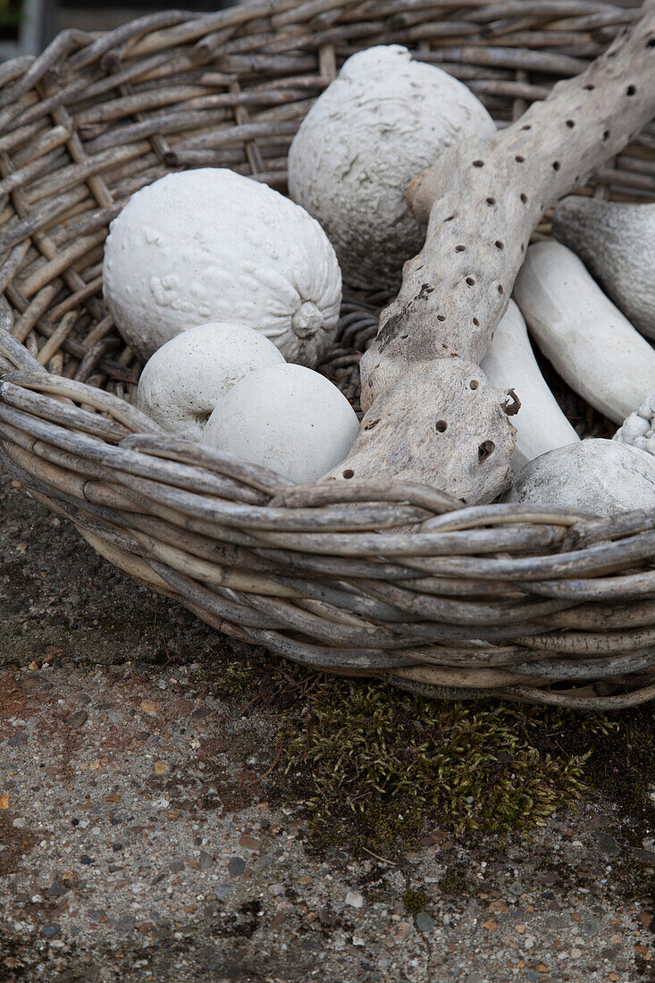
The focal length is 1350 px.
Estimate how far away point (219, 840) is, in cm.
49.0
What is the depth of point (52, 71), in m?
0.720
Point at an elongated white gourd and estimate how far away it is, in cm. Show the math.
Location: (528, 390)
Edge pixels: (510, 301), (546, 452)
Apparent size = √((546 - 510)² + (452 - 301)²) = 155 px
Physical size ≈ 7.5 cm
Depth = focal length · physical size / apparent size = 1350 · 7.5 / 155 = 65.3 cm
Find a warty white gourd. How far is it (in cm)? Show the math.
Location: (377, 156)
Edge pixels: (343, 276), (410, 54)
Apparent size = √((410 - 343)² + (276 - 54)²) = 232 px
Physical size ≈ 12.5 cm
Depth = focal length · physical size / apparent size = 1350 · 12.5 / 232 = 72.7 cm
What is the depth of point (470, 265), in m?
0.636
